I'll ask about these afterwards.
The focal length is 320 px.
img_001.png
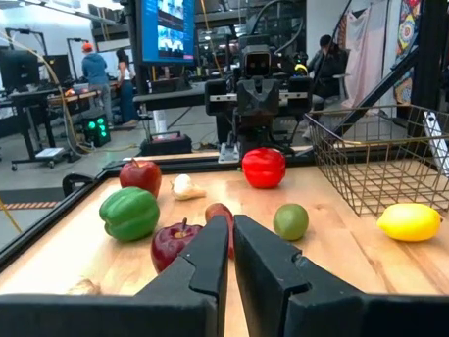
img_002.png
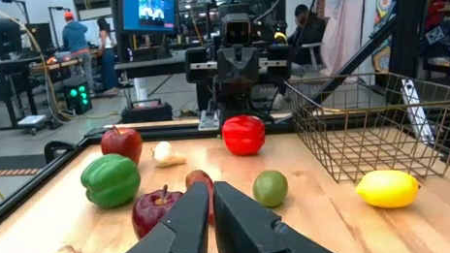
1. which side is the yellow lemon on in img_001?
right
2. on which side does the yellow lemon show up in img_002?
right
